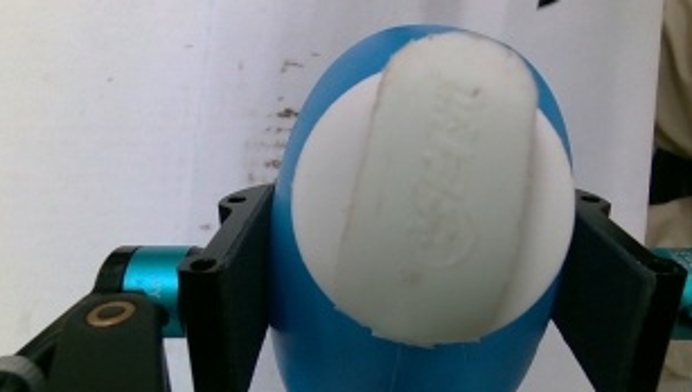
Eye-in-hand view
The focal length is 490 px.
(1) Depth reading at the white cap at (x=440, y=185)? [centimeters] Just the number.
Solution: 6.9
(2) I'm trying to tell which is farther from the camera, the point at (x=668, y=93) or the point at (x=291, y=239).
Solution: point at (x=668, y=93)
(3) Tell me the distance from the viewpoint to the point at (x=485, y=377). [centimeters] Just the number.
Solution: 8.5
